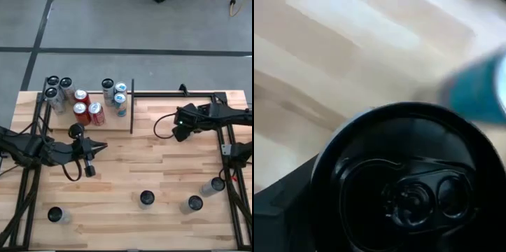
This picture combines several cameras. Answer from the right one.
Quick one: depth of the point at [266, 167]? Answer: 226 mm
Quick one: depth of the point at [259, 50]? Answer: 227 mm
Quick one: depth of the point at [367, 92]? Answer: 246 mm
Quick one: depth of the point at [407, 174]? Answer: 78 mm
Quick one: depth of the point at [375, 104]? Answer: 247 mm
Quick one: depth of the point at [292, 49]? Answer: 233 mm
